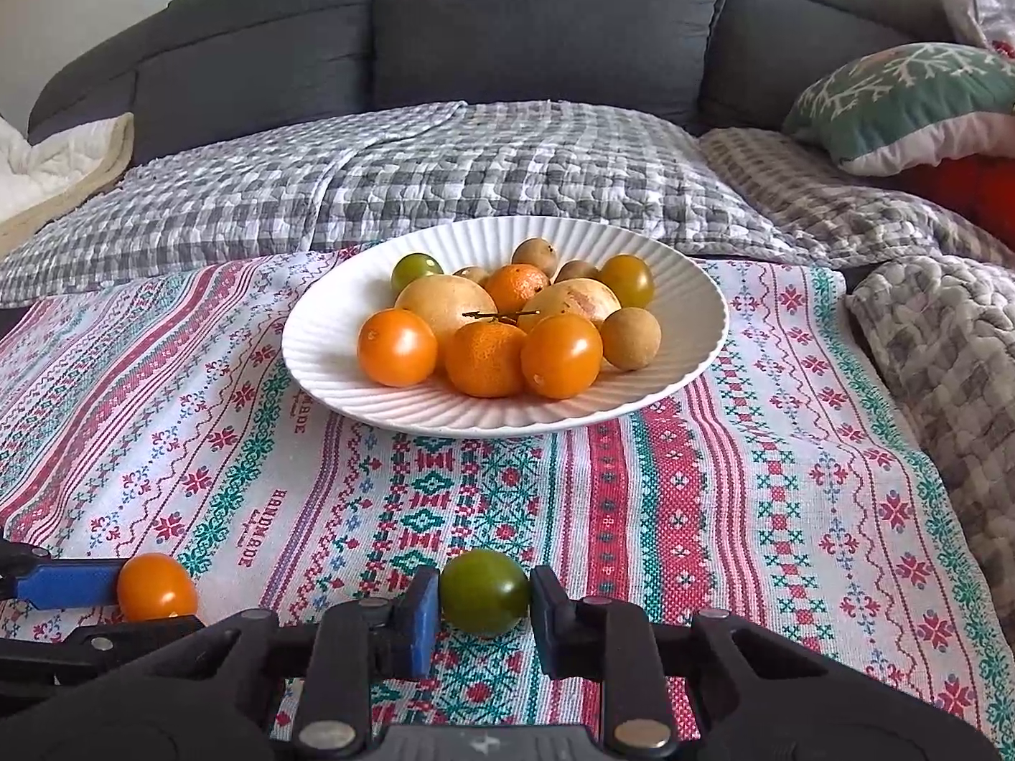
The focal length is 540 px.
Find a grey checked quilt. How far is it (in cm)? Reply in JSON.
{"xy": [488, 161], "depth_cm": 38.2}
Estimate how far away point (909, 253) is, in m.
0.26
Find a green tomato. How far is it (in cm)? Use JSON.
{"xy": [486, 590], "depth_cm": 13.3}
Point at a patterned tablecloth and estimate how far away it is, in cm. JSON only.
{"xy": [738, 512], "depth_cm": 18.4}
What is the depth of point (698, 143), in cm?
63.7
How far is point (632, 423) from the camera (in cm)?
22.3
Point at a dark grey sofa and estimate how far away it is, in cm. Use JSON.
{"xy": [525, 32], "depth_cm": 62.8}
